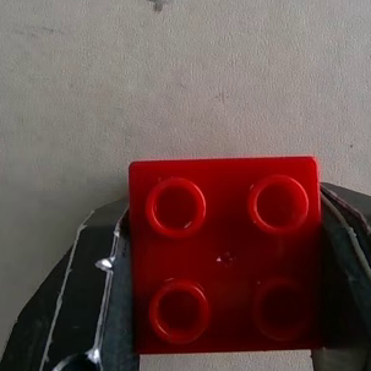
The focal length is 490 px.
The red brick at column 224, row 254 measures 1.2in across.
